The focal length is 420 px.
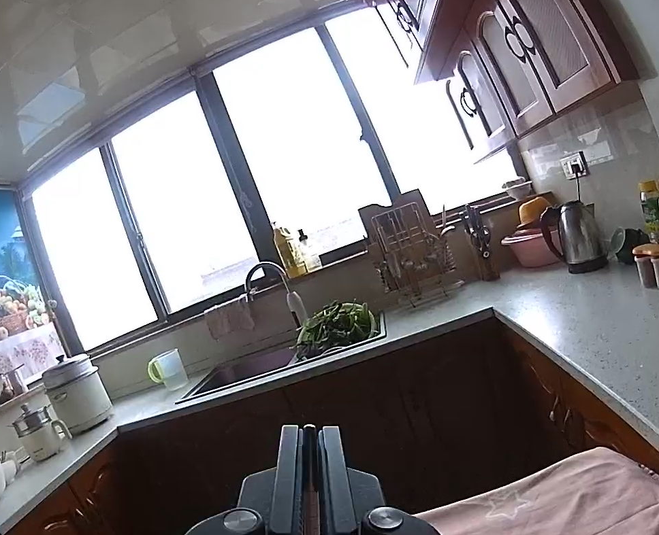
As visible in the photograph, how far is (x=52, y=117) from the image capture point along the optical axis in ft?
5.675

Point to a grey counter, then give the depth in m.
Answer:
(657, 338), 0.579 m

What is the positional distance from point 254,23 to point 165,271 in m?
1.377

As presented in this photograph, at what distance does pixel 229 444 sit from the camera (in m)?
1.332

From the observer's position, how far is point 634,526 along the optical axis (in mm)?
296

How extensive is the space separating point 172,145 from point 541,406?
2047 mm

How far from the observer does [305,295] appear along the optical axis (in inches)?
71.25

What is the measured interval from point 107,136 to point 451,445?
7.449ft

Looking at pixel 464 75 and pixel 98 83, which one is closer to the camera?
pixel 464 75

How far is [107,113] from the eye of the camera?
2019 millimetres

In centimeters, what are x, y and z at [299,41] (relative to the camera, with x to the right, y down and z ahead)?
(-13.5, -119.8, 196.9)

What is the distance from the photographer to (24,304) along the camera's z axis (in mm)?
1895

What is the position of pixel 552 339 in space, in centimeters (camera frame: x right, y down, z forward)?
(47.4, 13.7, 79.1)

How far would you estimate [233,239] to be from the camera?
207.2cm

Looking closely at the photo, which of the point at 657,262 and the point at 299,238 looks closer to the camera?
the point at 657,262

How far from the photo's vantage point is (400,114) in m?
1.950

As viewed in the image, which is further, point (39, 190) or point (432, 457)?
point (39, 190)

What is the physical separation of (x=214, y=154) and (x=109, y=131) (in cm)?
66.2
